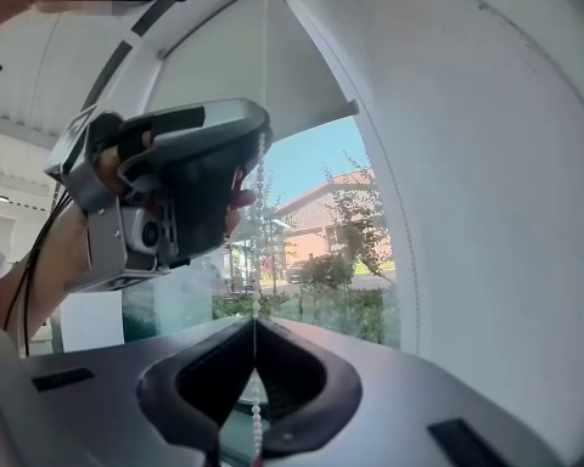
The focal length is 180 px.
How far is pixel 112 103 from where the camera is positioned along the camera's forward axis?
427 millimetres

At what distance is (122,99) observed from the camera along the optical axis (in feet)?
1.525

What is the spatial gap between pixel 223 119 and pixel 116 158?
0.243 ft

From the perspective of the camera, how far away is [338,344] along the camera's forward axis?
7.8cm

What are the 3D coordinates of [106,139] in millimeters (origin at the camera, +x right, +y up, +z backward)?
(-118, 62, -74)

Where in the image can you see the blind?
[271,57]

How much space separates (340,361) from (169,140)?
0.456ft

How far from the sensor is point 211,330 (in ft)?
0.275

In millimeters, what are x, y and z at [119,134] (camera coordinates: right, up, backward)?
(-107, 64, -76)

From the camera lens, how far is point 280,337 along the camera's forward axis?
84 mm

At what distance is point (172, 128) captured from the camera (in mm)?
84

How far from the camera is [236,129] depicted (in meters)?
0.101

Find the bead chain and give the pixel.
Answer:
(256, 411)

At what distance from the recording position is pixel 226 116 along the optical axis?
0.320 feet
